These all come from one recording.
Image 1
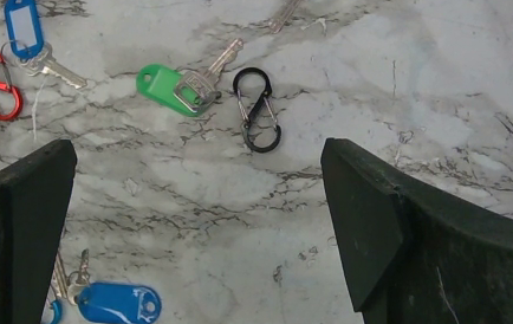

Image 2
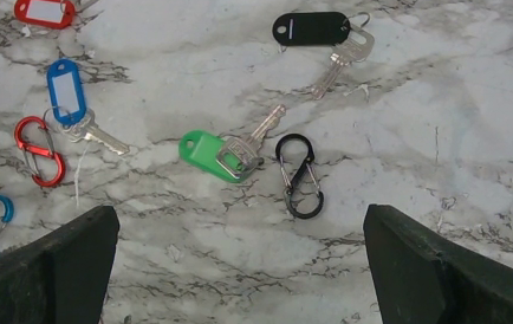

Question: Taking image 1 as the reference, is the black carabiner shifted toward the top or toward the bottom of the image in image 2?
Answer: toward the bottom

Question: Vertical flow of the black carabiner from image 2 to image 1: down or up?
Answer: up

